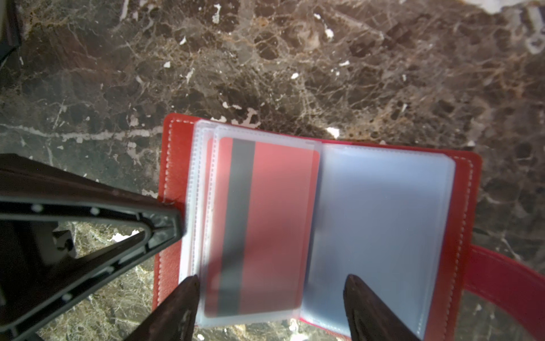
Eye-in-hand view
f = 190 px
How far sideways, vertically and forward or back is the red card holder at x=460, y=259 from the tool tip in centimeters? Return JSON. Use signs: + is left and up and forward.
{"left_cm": -9.1, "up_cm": 1.4, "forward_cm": 0.1}
